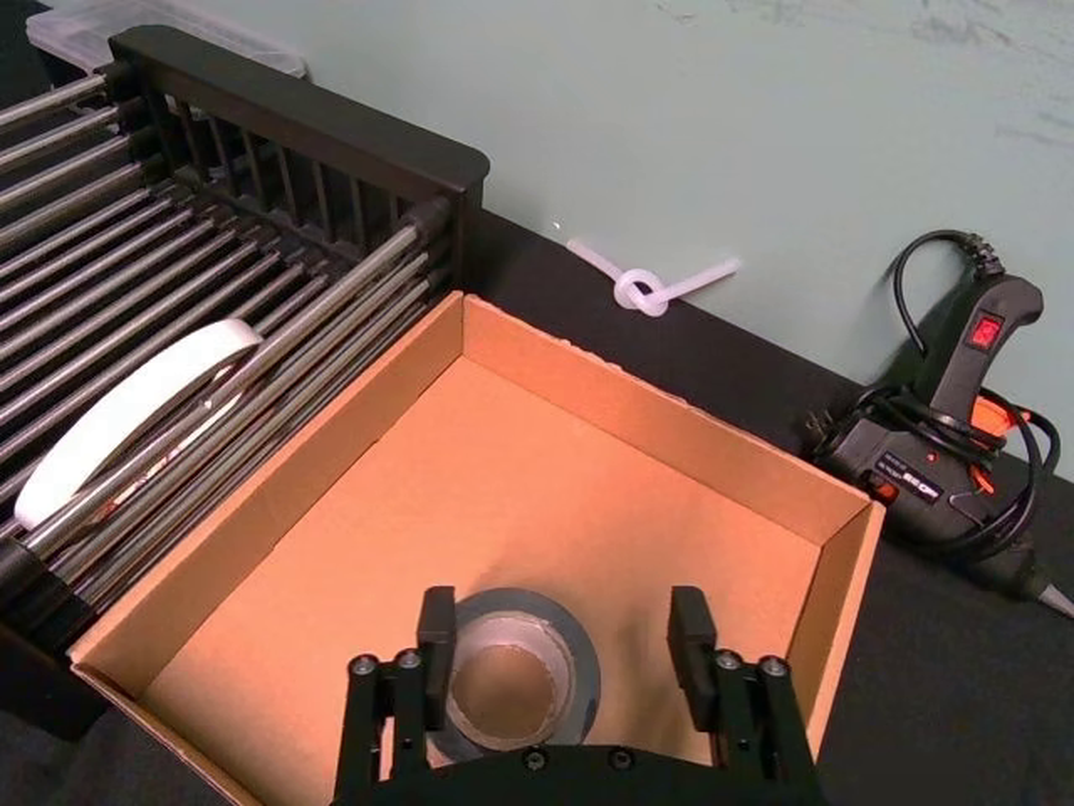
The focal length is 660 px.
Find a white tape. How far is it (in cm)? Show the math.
Position in the image: (218, 345)
Edge pixels: (108, 391), (142, 433)
Apparent span = sqrt((142 - 108)^2 + (433 - 391)^2) = 54 px
Actual span: about 1.5 cm
Depth = focal length * actual span / apparent span = 660 * 1.5 / 54 = 18.3 cm
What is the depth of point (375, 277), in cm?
25.5
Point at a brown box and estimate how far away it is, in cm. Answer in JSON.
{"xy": [494, 457], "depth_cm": 29.4}
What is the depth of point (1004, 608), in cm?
27.0
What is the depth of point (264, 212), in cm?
35.8
